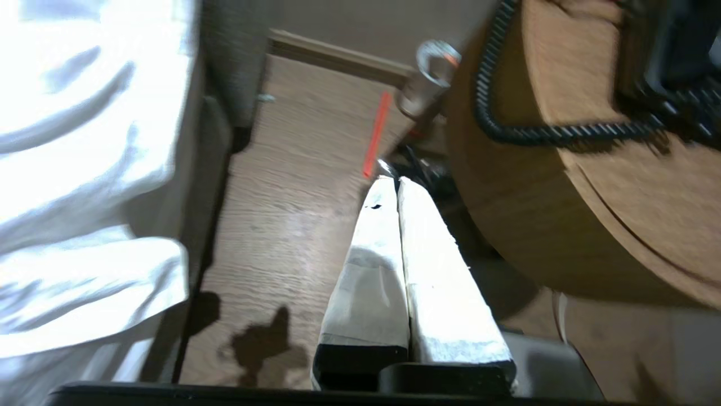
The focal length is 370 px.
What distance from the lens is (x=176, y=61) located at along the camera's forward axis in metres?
0.294

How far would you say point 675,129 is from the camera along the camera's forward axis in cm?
29.7

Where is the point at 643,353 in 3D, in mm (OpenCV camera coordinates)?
(713, 367, 914)

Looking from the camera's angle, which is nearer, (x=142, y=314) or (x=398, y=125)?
(x=142, y=314)

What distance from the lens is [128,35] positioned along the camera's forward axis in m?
0.267

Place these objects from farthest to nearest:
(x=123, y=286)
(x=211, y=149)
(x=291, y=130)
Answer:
(x=291, y=130)
(x=211, y=149)
(x=123, y=286)

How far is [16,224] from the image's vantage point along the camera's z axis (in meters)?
0.195

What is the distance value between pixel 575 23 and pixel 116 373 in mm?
560

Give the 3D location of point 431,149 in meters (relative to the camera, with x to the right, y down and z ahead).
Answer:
(0.179, -0.149, 0.928)

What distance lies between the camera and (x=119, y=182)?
0.244 metres

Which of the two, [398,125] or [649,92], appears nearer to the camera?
[649,92]

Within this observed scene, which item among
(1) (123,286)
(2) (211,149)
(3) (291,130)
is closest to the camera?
(1) (123,286)

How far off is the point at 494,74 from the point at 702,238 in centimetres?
21.2

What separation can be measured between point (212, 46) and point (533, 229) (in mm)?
413

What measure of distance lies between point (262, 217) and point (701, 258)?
2.328 feet

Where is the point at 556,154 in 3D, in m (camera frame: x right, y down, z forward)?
(0.145, -0.040, 0.270)

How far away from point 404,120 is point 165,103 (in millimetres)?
704

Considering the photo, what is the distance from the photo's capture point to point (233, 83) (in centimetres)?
53.5

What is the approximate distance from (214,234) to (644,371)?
1.084 m

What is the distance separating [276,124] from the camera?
84.9cm

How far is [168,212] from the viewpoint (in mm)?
397

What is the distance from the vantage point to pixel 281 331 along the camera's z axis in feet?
2.513

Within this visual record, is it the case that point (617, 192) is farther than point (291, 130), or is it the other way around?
point (291, 130)
